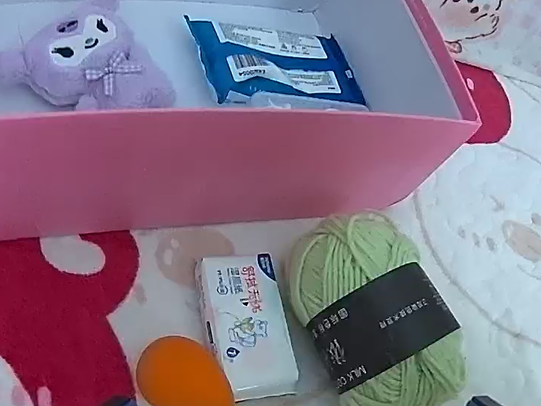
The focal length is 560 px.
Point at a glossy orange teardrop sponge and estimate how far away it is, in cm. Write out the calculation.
Location: (180, 380)
Edges: (150, 403), (215, 359)
Size in pixels = √((215 - 150)² + (403 - 359)²) = 78 px
True size ≈ 4.0 cm
Distance = focal length · true size / size in pixels = 560 · 4.0 / 78 = 28.7 cm
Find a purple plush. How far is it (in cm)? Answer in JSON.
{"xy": [86, 60], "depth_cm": 30.7}
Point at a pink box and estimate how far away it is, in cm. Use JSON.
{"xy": [23, 168], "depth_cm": 22.7}
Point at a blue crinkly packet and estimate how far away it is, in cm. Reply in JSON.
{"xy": [247, 60], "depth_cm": 36.0}
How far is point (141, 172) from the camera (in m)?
0.261
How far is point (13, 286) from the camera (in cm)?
27.6
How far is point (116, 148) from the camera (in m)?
0.235
